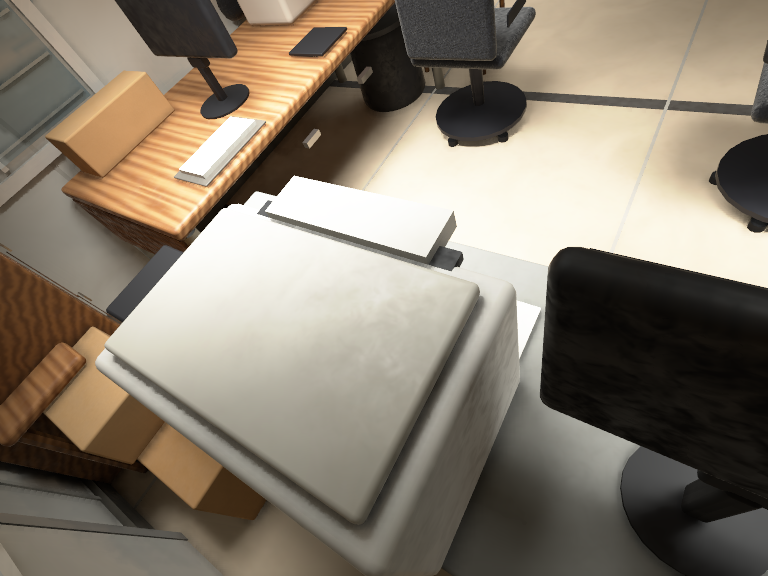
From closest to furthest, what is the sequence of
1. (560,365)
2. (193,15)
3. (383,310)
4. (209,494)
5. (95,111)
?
1. (560,365)
2. (383,310)
3. (209,494)
4. (193,15)
5. (95,111)

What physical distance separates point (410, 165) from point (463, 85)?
797mm

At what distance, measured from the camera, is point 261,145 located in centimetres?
176.0

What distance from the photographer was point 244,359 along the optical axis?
62.0 centimetres

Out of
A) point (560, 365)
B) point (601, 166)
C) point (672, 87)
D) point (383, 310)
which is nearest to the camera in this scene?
point (560, 365)

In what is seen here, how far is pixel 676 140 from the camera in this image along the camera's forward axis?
208.5cm

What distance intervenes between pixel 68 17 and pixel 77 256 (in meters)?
1.122

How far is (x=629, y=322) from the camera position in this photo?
0.344 m

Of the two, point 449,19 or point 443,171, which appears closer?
point 449,19

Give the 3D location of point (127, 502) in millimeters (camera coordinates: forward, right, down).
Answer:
(1833, -1130, 945)

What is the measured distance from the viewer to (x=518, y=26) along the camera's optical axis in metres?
2.065

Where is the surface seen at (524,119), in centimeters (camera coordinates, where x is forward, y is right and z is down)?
(248.3, 83.8, -100.5)

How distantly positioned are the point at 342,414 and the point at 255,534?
1418 millimetres

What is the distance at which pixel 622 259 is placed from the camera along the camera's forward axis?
0.336m

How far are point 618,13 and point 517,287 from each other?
2.847 m

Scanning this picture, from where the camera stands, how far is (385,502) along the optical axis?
48.7cm

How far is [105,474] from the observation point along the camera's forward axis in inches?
73.76

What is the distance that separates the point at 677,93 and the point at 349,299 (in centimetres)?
254.9

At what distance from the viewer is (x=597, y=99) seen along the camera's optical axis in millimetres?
2398

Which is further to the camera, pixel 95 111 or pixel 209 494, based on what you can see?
pixel 95 111

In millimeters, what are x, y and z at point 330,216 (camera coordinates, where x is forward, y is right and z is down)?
(754, -97, -130)

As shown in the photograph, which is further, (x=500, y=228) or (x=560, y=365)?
(x=500, y=228)

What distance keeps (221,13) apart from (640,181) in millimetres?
2506
